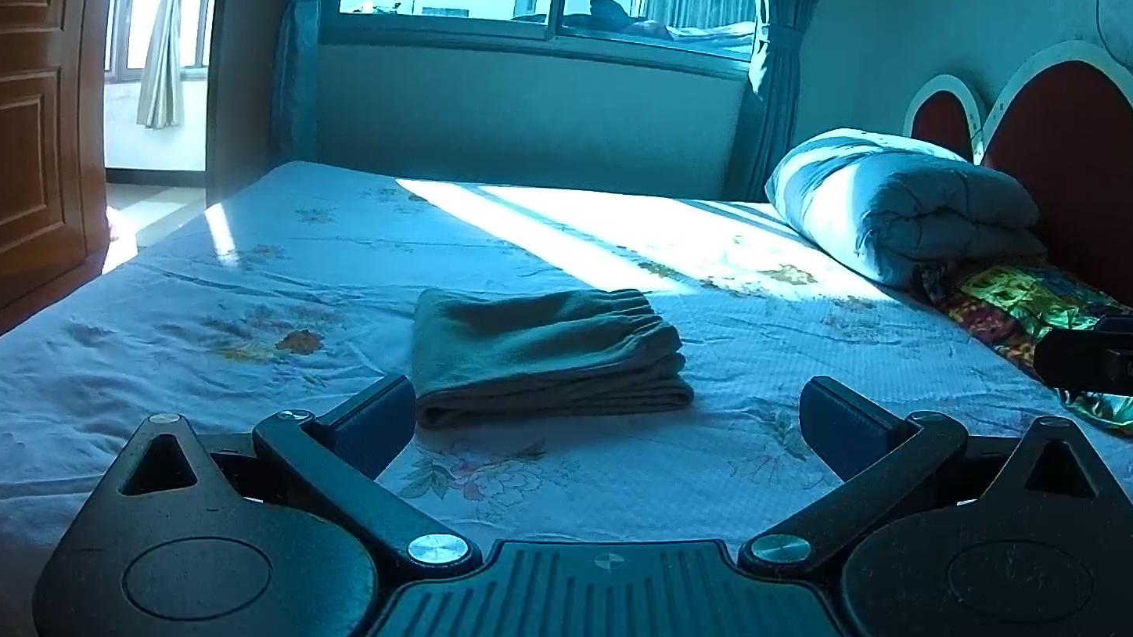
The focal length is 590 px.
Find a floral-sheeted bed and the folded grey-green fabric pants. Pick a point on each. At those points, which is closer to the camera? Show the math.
Floral-sheeted bed: pixel (219, 263), depth: about 77.3 cm
Folded grey-green fabric pants: pixel (550, 354), depth: about 63.5 cm
Compare the depths: 63.5 < 77.3
Closer: folded grey-green fabric pants
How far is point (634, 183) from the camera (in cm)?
210.8
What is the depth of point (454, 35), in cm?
190.2
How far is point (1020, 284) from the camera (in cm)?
92.0
